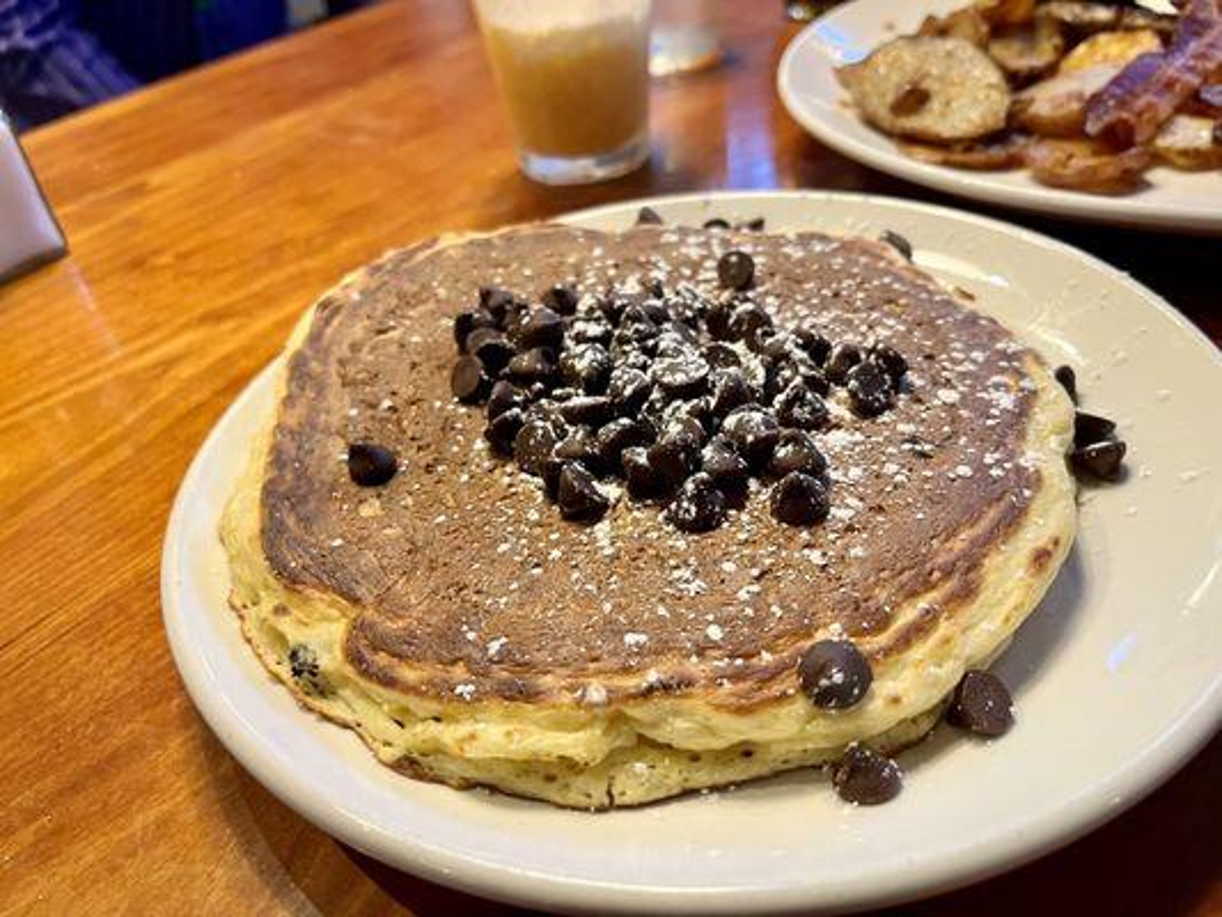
* **width of the chocolate chip at pixel <835, 675> in scene:** 1.3 cm.
* **length (the pancake at pixel <636, 590>):** 17.3 cm.
* **est. length of the roasted potato at pixel <929, 90>:** 5.5 cm.
* **width of the chocolate chip on plate at pixel <982, 704>:** 1.2 cm.
* **range to the chocolate chip at pixel <835, 675>:** 33.1 cm.
